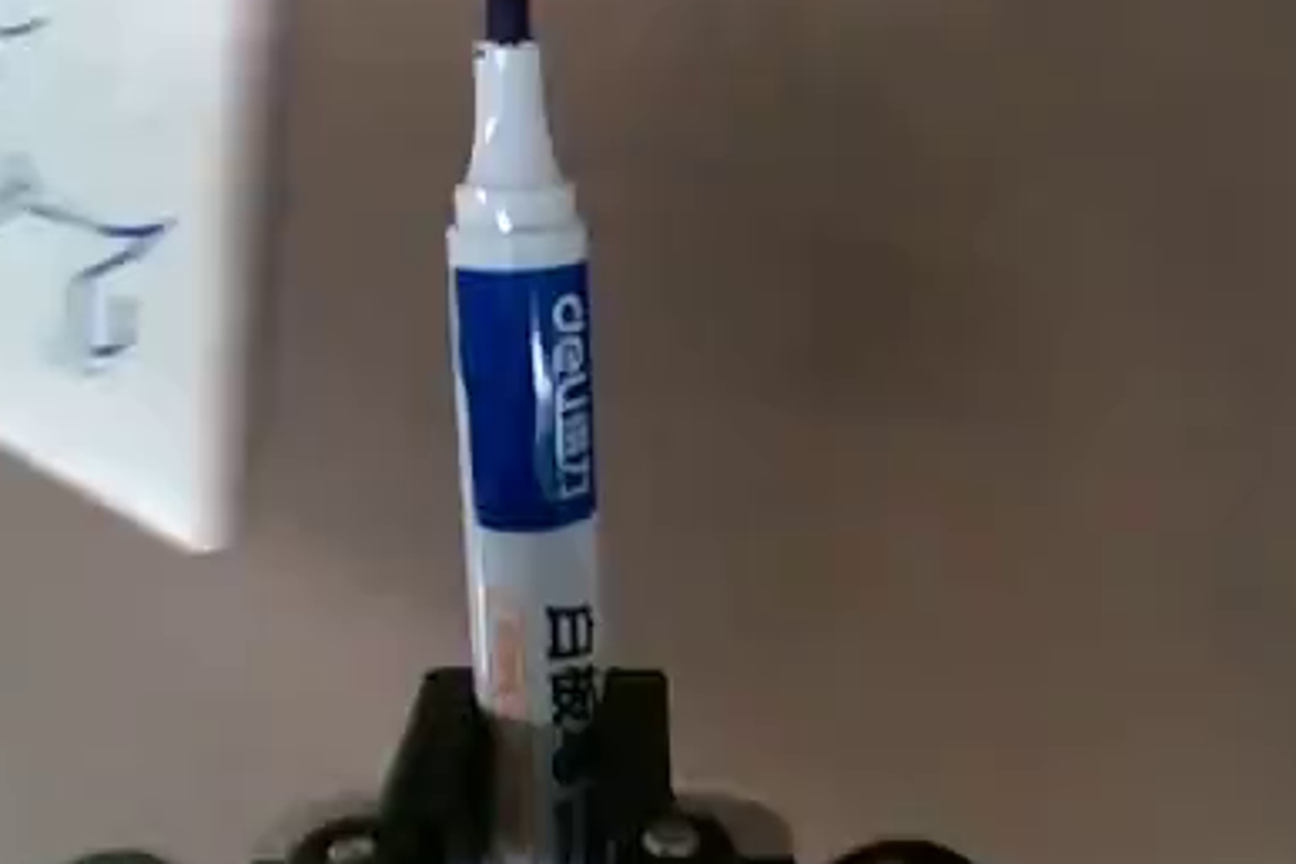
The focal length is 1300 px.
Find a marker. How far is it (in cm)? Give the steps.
Position in the image: (520, 246)
Endpoints: (468, 522), (595, 516)
Apparent size = √((595 - 468)² + (522 - 516)²) = 127 px
Physical size ≈ 1.3 cm
Depth = focal length × physical size / apparent size = 1300 × 1.3 / 127 = 13.3 cm
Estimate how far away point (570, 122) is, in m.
0.246
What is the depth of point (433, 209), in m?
0.271
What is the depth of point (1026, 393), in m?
0.222
